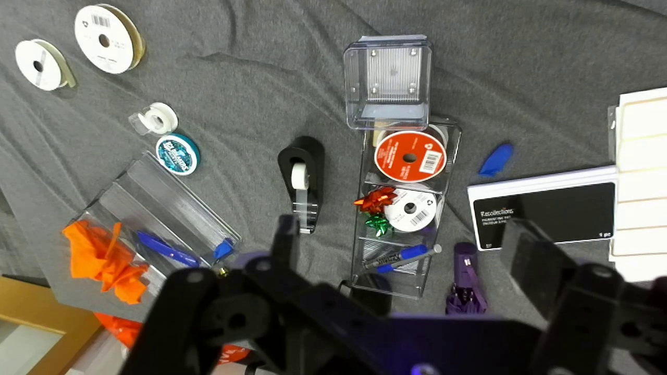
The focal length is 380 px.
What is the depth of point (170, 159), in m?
0.685
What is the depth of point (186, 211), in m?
0.755
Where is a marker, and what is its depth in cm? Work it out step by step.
Pixel: (385, 269)
Edges: (377, 271), (441, 247)
Apparent size = √((441 - 377)² + (271 - 247)²) = 68 px
True size ≈ 12.6 cm
Depth = focal length · true size / apparent size = 380 · 12.6 / 68 = 70.4 cm
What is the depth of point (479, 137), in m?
0.556
